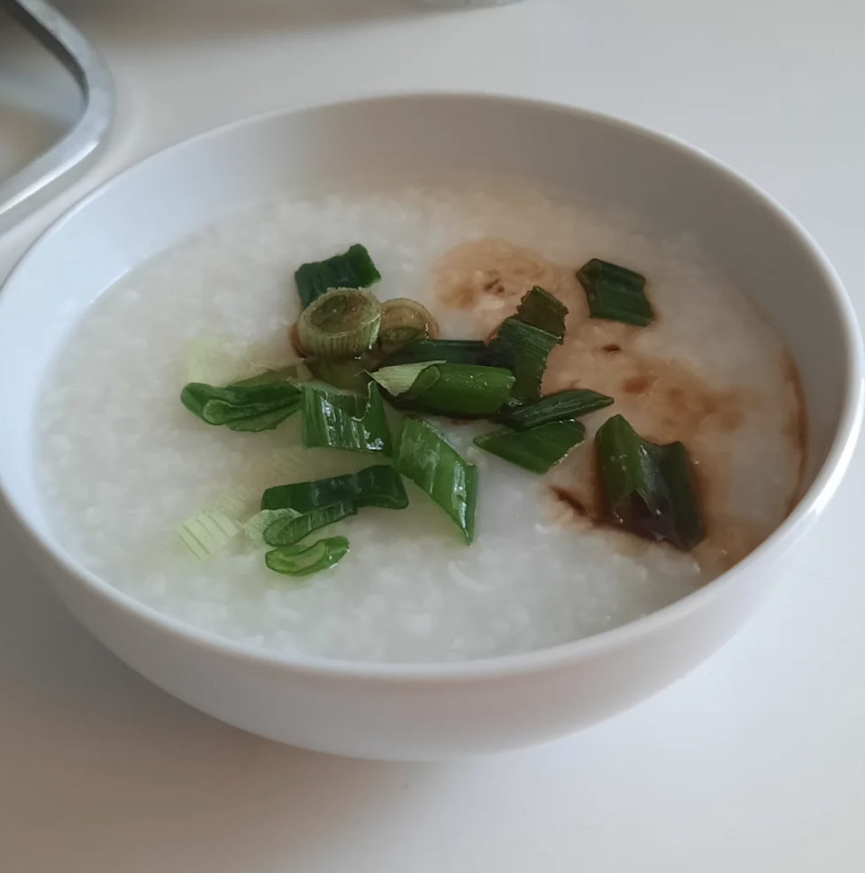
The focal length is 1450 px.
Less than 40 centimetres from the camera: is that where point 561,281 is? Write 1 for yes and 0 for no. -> 1
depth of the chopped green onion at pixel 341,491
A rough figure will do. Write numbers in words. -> Twenty-five centimetres
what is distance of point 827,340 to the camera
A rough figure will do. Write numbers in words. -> Twenty-six centimetres
